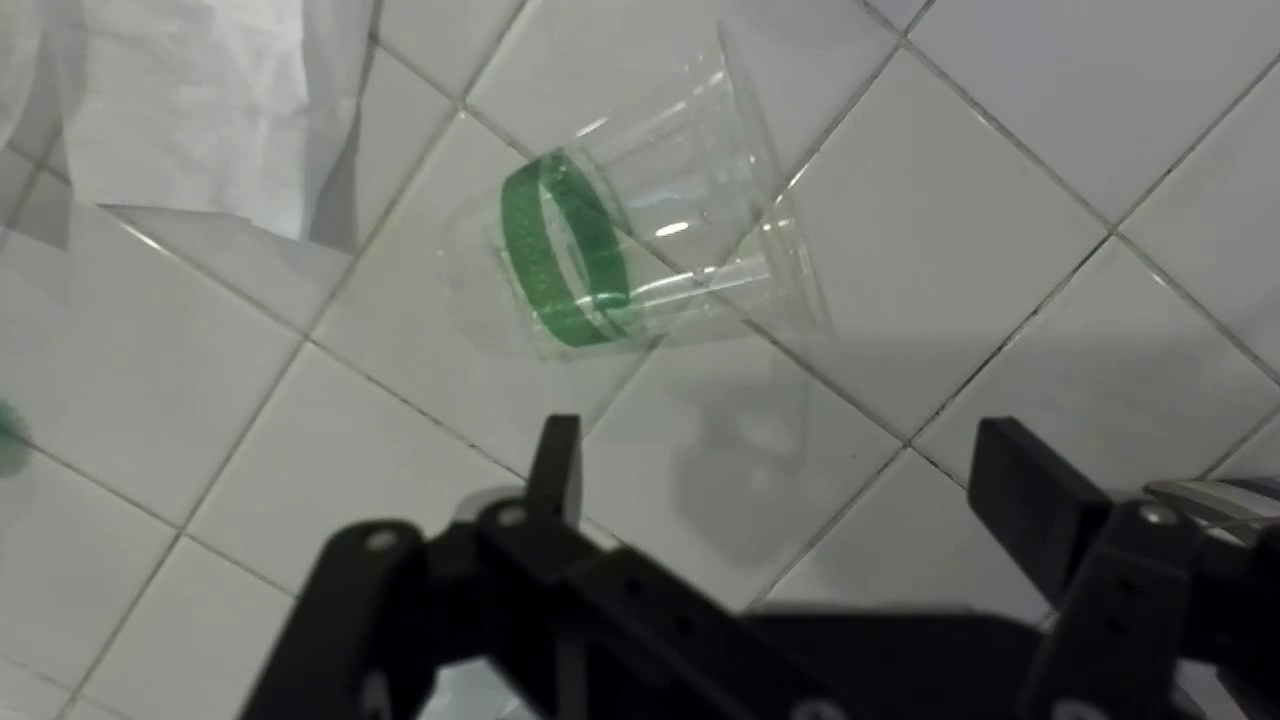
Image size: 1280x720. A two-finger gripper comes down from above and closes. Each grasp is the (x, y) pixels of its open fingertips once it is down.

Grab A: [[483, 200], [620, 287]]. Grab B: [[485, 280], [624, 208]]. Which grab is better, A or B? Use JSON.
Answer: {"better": "B", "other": "slips"}

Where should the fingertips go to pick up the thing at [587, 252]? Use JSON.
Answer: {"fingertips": [[503, 289], [630, 238]]}

